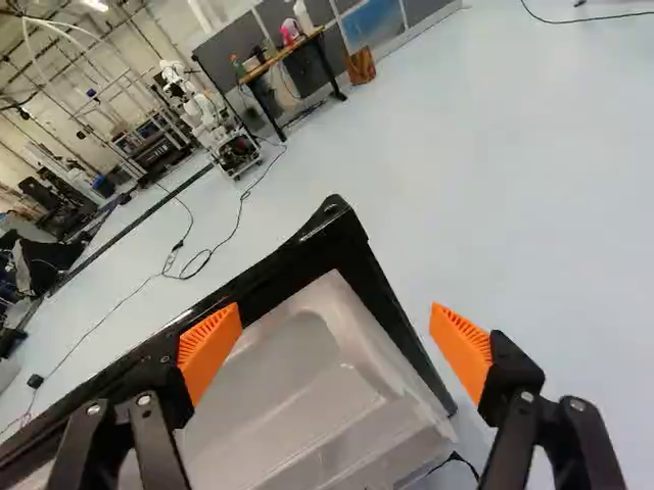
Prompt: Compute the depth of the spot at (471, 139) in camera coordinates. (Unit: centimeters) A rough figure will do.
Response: 152 cm

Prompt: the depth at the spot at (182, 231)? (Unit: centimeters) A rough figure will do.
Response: 265 cm

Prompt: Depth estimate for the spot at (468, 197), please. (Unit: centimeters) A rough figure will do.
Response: 123 cm

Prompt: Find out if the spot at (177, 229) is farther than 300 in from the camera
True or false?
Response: false

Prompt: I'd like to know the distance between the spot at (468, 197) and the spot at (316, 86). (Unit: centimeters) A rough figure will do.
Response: 289 cm

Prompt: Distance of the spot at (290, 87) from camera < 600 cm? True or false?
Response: true

